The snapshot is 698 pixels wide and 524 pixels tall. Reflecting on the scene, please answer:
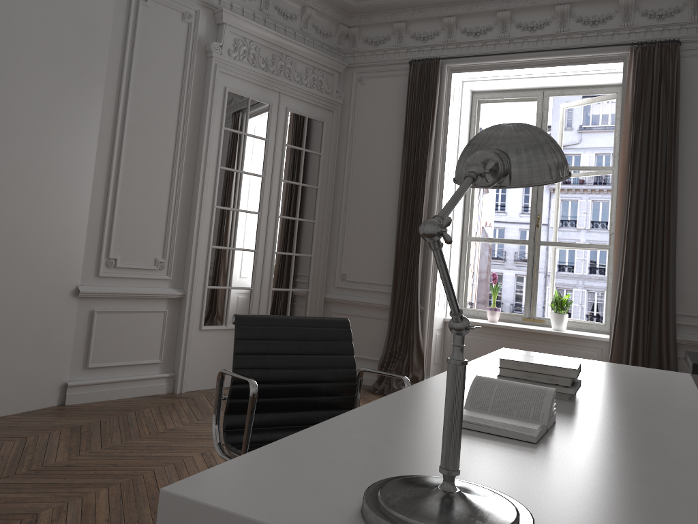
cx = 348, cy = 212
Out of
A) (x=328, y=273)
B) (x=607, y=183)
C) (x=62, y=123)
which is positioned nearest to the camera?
(x=62, y=123)

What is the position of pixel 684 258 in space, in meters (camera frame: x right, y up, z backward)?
(2.61, -0.35, -4.69)

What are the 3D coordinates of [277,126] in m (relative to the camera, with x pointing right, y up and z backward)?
(-0.65, 0.79, -5.50)

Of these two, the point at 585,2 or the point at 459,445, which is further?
the point at 585,2

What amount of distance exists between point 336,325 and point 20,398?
2671mm

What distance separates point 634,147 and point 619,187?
0.35m

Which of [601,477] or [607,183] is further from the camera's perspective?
[607,183]

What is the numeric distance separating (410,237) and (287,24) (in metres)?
2.30

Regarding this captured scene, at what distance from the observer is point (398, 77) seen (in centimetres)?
596

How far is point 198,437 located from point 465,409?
8.44ft

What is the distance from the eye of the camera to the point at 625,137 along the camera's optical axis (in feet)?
16.0

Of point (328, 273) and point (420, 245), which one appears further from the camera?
point (328, 273)

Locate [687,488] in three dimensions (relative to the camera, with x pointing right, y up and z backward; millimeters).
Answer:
(680, -553, -1210)

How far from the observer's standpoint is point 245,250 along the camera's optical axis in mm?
5241

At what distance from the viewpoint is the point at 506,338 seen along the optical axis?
219 inches

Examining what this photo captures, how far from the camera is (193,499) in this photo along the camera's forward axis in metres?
0.95

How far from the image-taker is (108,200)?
4.37 metres

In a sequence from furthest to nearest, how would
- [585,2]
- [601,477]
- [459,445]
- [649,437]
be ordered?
[585,2] → [649,437] → [601,477] → [459,445]

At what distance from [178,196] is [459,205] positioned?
2771 millimetres

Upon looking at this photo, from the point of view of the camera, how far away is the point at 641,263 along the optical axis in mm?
4739

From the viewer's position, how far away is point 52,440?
340 centimetres

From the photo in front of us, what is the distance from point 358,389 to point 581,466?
1.15 m

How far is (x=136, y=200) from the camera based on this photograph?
4549 mm
